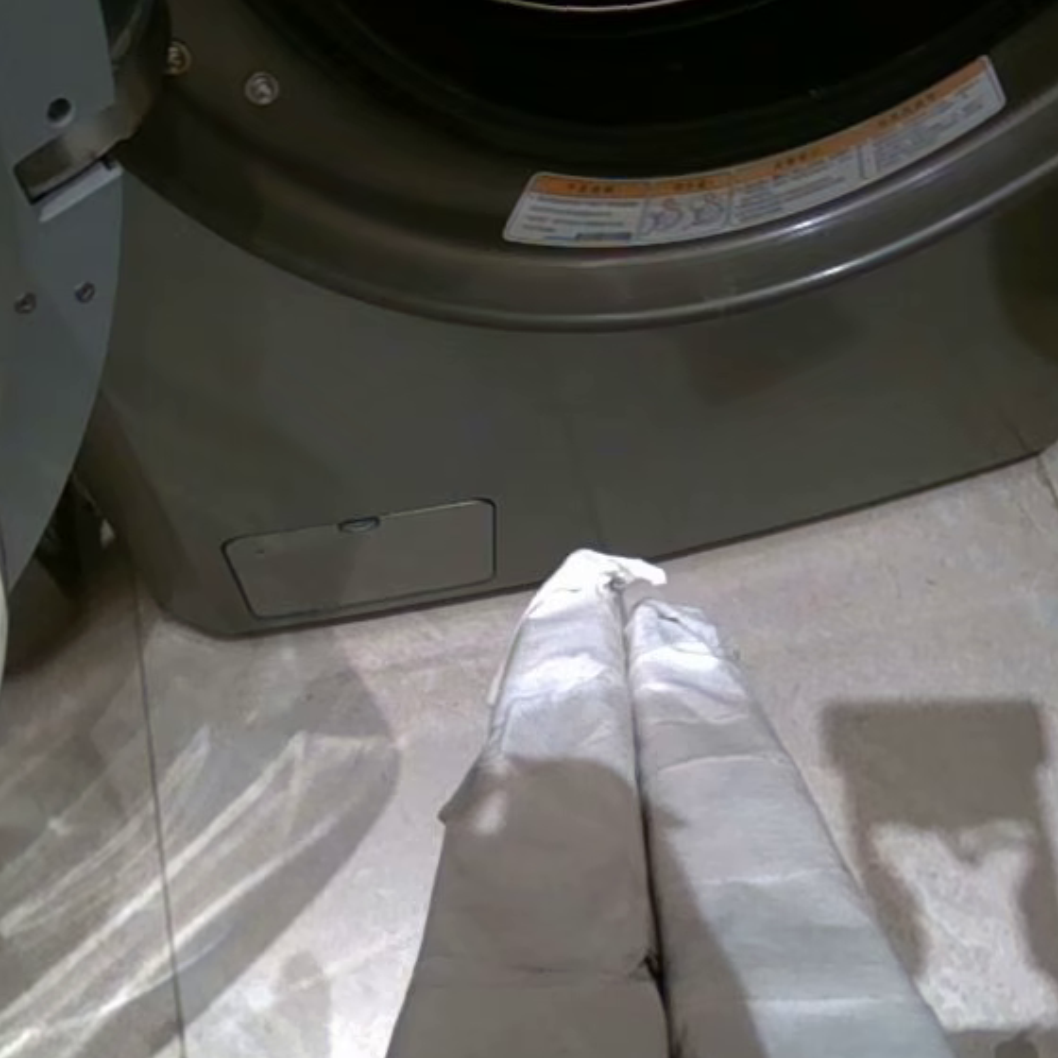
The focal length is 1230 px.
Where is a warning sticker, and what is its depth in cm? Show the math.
Position in the image: (577, 214)
Endpoints: (505, 236), (1000, 108)
Size in pixels = sqrt((1000 - 505)**2 + (236 - 108)**2) = 511 px
Actual size ~ 23.6 cm
Depth = focal length * actual size / size in pixels = 1230 * 23.6 / 511 = 56.8 cm
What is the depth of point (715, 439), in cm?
71.7
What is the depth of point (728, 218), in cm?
57.7
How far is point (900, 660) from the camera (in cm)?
83.5
